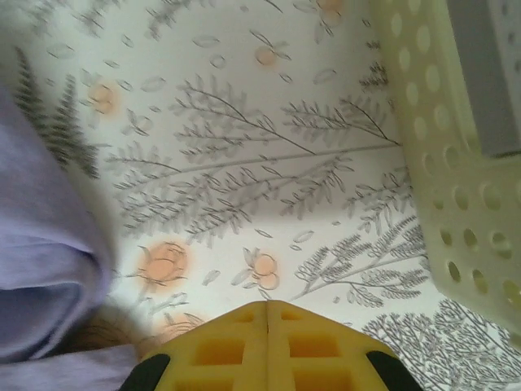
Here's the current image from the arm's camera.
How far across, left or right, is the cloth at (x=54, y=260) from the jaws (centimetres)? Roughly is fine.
Roughly 8 cm to the left.
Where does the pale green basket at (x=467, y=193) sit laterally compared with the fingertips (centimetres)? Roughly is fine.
Estimate: 7 cm to the right.
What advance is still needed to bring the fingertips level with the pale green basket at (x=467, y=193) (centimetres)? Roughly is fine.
Estimated 2 cm.
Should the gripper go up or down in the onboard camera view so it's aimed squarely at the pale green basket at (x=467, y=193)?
Up in the wrist-cam view.
